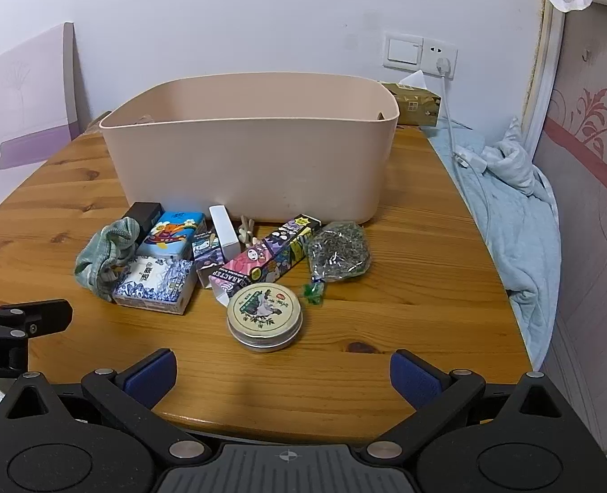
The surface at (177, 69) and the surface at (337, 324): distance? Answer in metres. ~0.756 meters
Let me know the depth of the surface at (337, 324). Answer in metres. ~0.250 meters
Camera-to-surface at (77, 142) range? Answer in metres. ~0.581 meters
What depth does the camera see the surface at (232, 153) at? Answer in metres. ~0.276 meters
